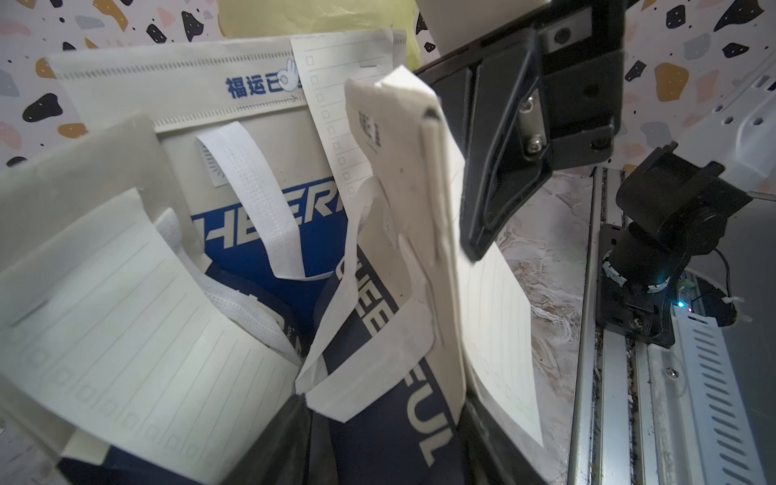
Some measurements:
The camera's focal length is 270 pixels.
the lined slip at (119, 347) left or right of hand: left
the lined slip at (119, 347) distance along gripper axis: 1.3 centimeters
